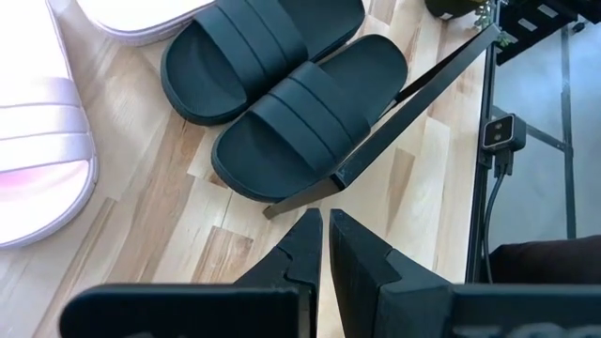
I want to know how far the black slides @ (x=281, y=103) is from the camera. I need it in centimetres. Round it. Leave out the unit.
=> 25
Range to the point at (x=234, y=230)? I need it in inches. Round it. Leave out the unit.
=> 12
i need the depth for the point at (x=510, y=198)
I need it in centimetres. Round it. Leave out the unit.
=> 160
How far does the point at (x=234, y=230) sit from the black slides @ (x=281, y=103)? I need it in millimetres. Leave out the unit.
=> 138
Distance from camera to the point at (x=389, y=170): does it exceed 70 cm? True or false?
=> False.
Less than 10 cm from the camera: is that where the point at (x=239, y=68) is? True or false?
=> False.
